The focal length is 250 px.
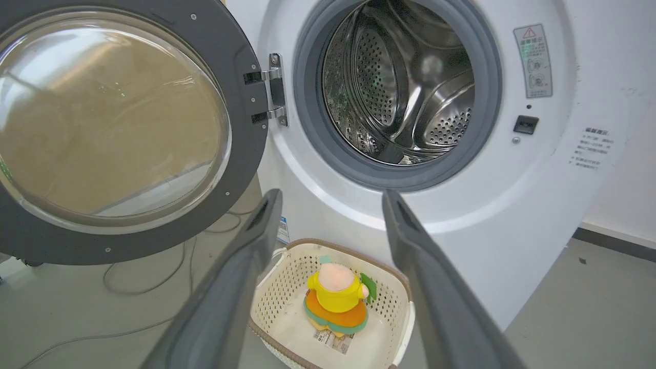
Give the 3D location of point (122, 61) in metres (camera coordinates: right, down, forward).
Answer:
(-0.264, -0.157, 0.308)

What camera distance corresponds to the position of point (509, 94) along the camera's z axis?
0.304 metres

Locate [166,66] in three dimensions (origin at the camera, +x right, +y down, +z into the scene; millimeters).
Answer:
(-224, -163, 339)

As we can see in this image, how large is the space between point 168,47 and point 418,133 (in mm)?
664

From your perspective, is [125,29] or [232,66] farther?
[232,66]

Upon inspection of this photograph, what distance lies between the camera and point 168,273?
71.7 centimetres

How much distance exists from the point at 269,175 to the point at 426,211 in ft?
1.233

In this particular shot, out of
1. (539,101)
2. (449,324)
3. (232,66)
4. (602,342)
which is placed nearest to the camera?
(449,324)

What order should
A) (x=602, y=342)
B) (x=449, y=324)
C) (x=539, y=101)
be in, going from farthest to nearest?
(x=602, y=342)
(x=539, y=101)
(x=449, y=324)

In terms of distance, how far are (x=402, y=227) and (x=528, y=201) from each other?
1.133 ft

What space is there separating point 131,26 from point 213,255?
2.080ft

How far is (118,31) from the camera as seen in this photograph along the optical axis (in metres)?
0.296

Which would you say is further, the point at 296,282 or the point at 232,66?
the point at 296,282

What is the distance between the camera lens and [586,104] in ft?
0.832

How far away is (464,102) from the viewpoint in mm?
664

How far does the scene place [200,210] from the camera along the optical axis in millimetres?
471

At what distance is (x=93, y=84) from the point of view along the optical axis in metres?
0.297

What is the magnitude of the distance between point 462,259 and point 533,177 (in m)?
0.182

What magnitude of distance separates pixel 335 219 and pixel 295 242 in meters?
0.113

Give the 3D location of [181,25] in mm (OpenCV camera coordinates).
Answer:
(-208, -224, 343)

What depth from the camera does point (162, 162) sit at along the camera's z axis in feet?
1.229

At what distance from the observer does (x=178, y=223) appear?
447 millimetres

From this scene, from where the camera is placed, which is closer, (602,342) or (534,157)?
(534,157)
